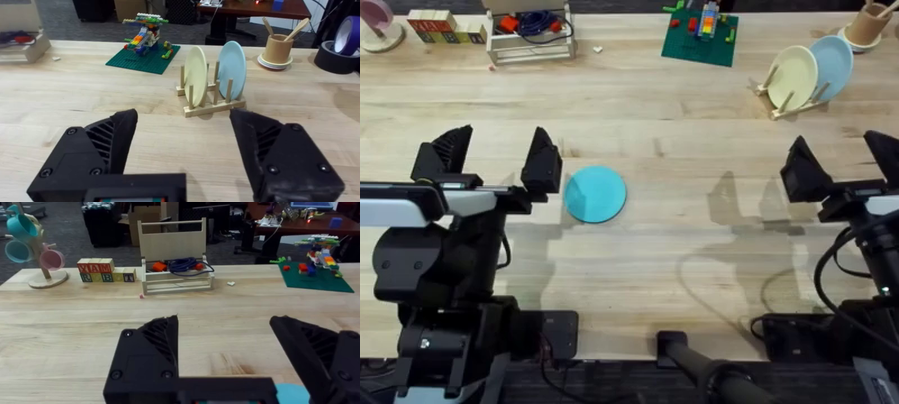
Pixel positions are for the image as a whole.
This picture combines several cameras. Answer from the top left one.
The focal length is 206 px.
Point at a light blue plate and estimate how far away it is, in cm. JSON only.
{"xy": [232, 68], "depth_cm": 39.5}
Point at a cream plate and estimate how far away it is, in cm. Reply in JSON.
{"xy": [195, 68], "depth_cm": 38.4}
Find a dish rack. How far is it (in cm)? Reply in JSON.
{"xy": [214, 105], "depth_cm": 40.4}
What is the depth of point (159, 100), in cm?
43.6
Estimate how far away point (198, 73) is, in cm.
37.2
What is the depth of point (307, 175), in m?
0.103
